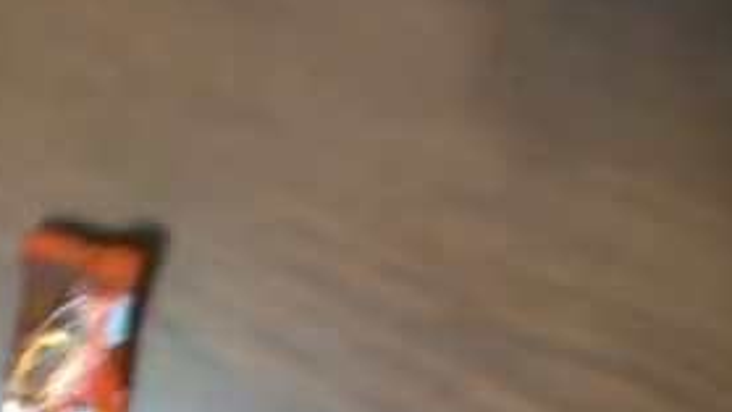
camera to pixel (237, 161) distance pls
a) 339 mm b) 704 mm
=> a
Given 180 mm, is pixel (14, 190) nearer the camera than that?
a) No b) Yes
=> a
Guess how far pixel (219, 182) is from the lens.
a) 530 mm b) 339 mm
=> b
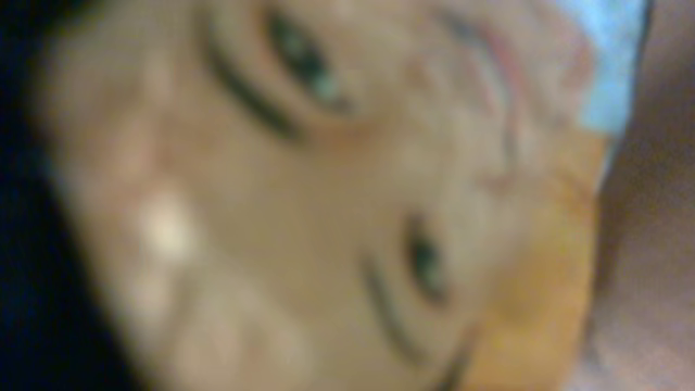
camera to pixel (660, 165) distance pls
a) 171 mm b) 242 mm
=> a
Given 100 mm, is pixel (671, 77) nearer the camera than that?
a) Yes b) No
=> b
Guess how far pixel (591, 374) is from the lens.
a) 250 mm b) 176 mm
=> b
